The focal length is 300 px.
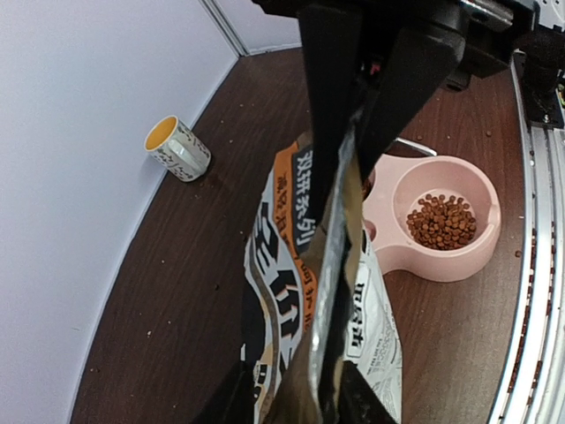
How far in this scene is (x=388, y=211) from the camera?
13.33 inches

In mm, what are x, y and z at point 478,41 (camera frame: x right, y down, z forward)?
(67, -64, 77)

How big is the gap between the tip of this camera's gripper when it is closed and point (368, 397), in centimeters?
3.7

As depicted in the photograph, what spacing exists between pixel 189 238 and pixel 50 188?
308 mm

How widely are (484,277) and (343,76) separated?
332 millimetres

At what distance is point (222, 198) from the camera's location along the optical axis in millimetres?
536

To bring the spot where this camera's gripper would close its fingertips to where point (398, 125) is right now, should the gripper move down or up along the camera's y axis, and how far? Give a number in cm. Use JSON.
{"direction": "up", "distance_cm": 8.2}

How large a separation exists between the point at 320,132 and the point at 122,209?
2.099 feet

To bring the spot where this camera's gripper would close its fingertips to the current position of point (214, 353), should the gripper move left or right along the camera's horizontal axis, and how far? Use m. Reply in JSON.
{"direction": "left", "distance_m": 0.113}

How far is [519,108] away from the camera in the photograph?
1.205 feet

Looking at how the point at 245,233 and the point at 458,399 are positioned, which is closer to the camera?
the point at 458,399

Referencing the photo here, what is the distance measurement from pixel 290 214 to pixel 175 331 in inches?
15.78

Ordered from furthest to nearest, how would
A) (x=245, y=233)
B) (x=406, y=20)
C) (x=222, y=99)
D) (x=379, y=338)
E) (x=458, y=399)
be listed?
(x=222, y=99)
(x=245, y=233)
(x=458, y=399)
(x=379, y=338)
(x=406, y=20)

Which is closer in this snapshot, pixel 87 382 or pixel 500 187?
pixel 500 187

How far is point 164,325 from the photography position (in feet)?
1.52

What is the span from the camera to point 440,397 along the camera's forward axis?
26.6 centimetres

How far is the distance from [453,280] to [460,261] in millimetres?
39

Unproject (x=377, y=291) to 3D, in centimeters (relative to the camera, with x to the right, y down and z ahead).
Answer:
(4.1, 3.3, 13.2)

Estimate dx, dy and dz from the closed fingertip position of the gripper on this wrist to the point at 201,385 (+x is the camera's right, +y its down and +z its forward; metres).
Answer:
(-0.134, 0.193, 0.294)

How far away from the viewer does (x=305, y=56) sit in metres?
0.08

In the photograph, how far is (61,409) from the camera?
0.46m

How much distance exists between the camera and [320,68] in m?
0.08

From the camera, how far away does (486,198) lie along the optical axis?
30.1 cm

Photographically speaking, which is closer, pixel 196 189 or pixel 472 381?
pixel 472 381

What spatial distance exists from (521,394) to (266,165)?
51.9cm

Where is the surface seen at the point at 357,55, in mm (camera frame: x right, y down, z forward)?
(20, -49, 77)

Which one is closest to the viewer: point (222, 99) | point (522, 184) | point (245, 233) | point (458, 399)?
point (458, 399)
